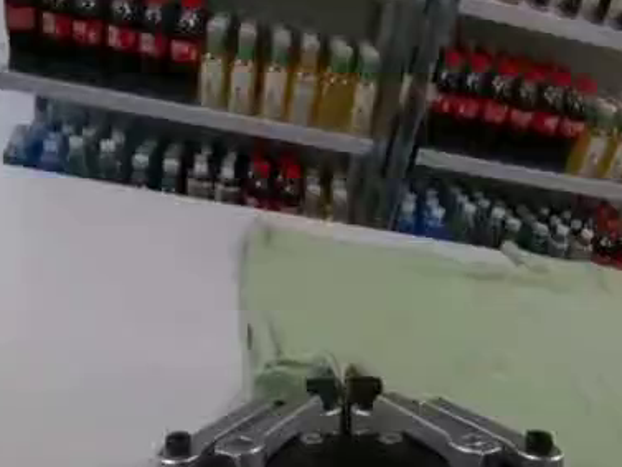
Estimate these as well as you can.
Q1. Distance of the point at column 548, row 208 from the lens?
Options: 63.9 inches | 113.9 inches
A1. 63.9 inches

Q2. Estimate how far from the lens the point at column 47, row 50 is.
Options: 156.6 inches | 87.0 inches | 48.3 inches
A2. 48.3 inches

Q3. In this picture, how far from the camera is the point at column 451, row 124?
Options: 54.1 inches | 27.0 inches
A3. 54.1 inches

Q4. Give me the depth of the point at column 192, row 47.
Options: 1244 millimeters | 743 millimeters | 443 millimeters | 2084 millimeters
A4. 1244 millimeters

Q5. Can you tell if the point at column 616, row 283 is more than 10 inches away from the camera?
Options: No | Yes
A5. Yes

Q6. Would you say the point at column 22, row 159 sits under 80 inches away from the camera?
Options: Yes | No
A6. Yes

